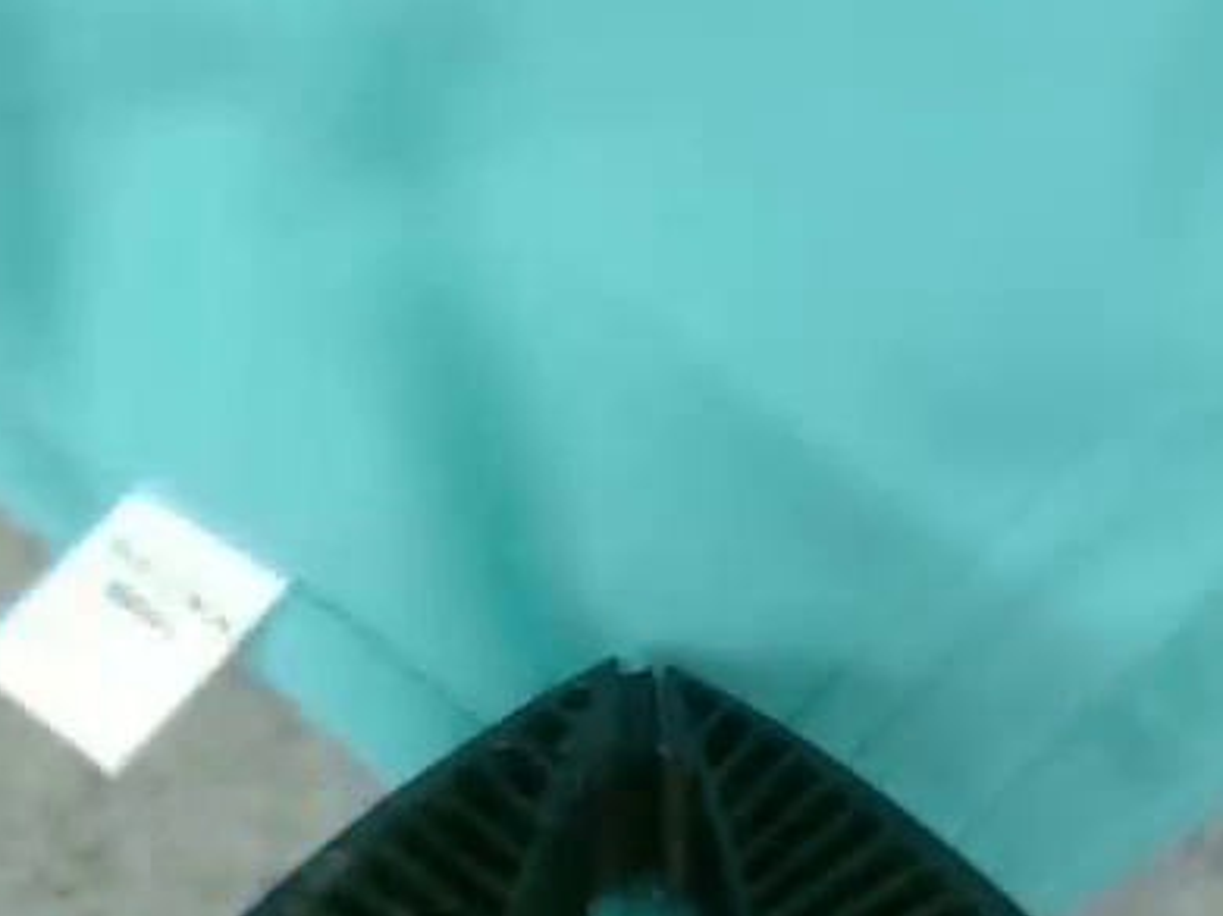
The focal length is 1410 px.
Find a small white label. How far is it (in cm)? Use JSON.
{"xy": [127, 625], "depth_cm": 16.3}
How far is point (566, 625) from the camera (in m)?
0.15
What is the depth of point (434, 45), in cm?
13.0
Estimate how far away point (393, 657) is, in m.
0.15
